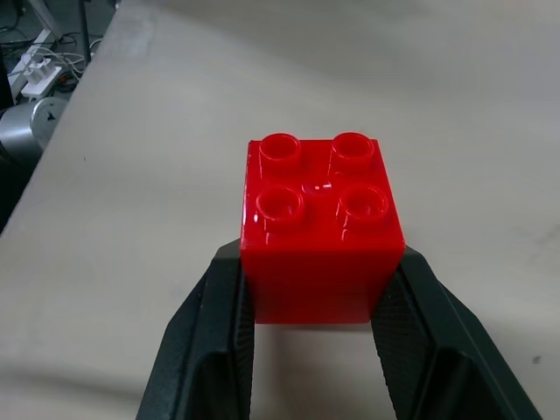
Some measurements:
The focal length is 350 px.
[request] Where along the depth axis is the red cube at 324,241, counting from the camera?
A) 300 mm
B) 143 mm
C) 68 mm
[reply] C
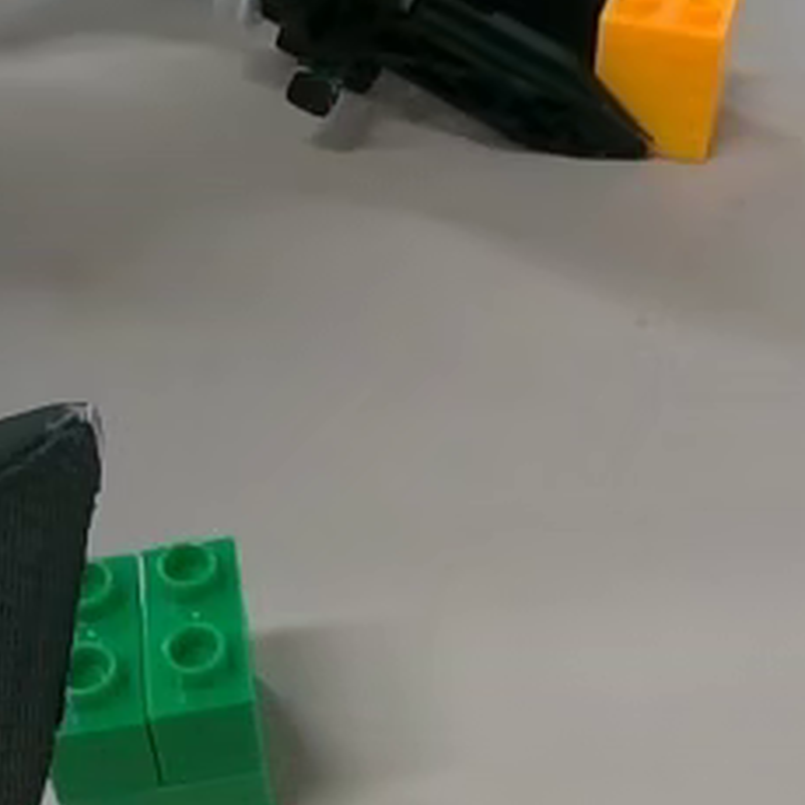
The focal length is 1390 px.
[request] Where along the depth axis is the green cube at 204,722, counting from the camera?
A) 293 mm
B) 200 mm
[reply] B
